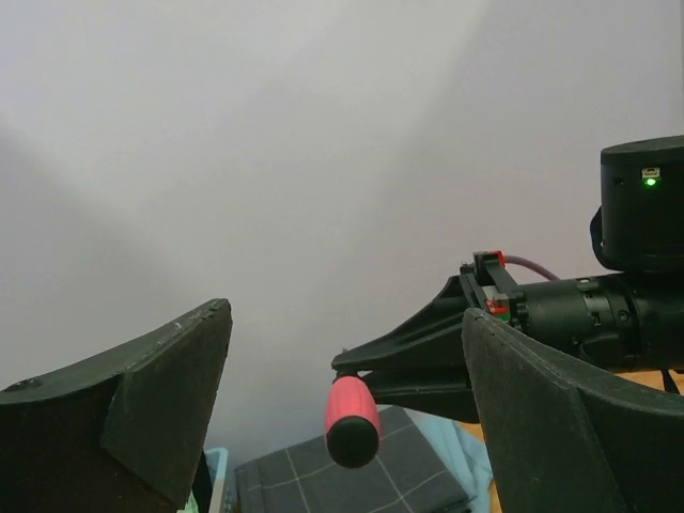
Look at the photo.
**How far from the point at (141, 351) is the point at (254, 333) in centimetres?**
about 47.7 cm

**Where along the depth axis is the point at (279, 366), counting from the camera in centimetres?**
about 57.5 cm

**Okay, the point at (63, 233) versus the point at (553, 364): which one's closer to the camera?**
the point at (553, 364)

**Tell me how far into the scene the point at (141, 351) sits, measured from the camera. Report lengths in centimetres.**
about 9.6 cm

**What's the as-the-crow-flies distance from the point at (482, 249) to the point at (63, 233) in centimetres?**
about 55.3 cm

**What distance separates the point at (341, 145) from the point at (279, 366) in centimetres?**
about 30.9 cm

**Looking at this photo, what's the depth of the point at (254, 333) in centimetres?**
about 56.0 cm

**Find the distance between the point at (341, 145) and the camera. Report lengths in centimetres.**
about 54.9 cm

